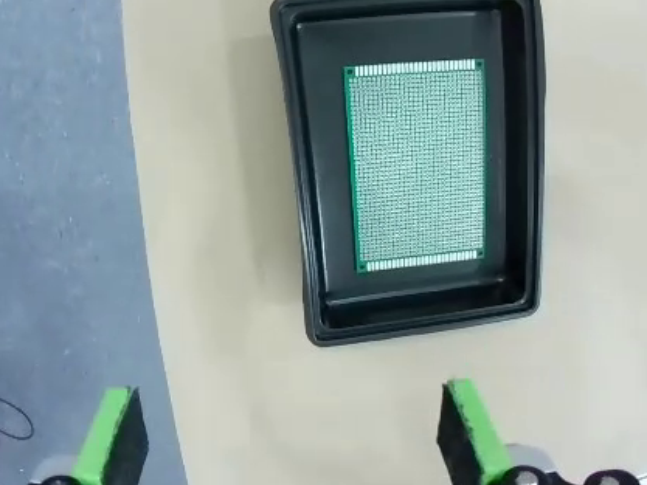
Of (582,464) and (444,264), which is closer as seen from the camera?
(444,264)

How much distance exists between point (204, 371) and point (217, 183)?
12.6 cm

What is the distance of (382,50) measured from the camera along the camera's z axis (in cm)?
28.4

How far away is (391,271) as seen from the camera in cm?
33.2

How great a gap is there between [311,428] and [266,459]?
4.3 cm

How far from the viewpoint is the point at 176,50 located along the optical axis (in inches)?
10.90

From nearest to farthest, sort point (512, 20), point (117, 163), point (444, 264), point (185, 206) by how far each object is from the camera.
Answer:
point (512, 20)
point (185, 206)
point (444, 264)
point (117, 163)

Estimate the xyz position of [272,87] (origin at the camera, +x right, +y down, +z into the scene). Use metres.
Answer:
(-0.027, -0.083, 0.289)

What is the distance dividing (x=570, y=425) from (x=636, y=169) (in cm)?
20.5

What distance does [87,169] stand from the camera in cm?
116.4

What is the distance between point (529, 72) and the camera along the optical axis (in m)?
0.270

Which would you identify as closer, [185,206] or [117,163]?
[185,206]

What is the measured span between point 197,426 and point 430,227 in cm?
20.7

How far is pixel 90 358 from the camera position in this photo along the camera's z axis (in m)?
1.338

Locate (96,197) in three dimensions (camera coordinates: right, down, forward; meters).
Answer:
(-0.510, -0.100, 1.188)

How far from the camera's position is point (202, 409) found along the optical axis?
36.2 cm

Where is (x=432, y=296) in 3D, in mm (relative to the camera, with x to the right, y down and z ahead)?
(66, 33, 334)

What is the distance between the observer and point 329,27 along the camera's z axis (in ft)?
0.910

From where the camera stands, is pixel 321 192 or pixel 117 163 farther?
pixel 117 163

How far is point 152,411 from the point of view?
1407 mm

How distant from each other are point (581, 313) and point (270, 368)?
0.707 ft

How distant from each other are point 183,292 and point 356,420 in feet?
0.490

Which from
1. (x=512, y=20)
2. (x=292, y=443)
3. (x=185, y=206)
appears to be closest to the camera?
(x=512, y=20)
